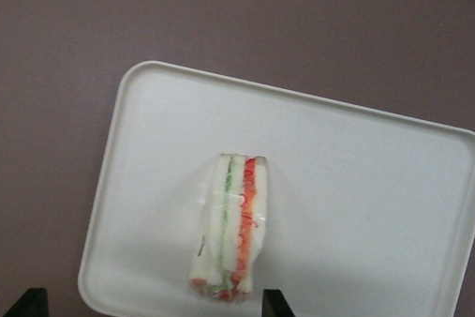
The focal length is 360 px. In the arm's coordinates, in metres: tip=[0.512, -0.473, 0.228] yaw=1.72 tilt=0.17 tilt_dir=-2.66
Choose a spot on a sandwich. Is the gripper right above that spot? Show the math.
Sandwich: at (231, 229)
Going straight down, the gripper lands at: (184, 226)
Error right in the image ~ 0.046 m
Error up in the image ~ 0.004 m
Image right, in the arm's axes = (cos(yaw), sin(yaw)) = (cos(1.72), sin(1.72)) = (-0.149, 0.989)
Image up, in the arm's axes = (-sin(yaw), cos(yaw)) = (-0.989, -0.149)
Move = error right * image right + error up * image up = 0.046 * (-0.149, 0.989) + 0.004 * (-0.989, -0.149) = (-0.011, 0.045) m
Goal = tip + move = (0.512, -0.473) + (-0.011, 0.045) = (0.501, -0.428) m
Length of the move = sqrt((-0.011)**2 + 0.045**2) = 0.046 m
Lined up (within 0.02 m)? 0.046 >= 0.02, so no
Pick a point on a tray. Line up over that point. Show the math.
Tray: at (350, 201)
Going straight down, the gripper lands at: (184, 226)
Error right in the image ~ 0.171 m
Error up in the image ~ 0.024 m
Image right, in the arm's axes = (cos(yaw), sin(yaw)) = (cos(1.72), sin(1.72)) = (-0.149, 0.989)
Image up, in the arm's axes = (-sin(yaw), cos(yaw)) = (-0.989, -0.149)
Move = error right * image right + error up * image up = 0.171 * (-0.149, 0.989) + 0.024 * (-0.989, -0.149) = (-0.049, 0.166) m
Goal = tip + move = (0.512, -0.473) + (-0.049, 0.166) = (0.463, -0.307) m
Length of the move = sqrt((-0.049)**2 + 0.166**2) = 0.173 m
Lined up already (within 0.02 m)? 0.173 >= 0.02, so no
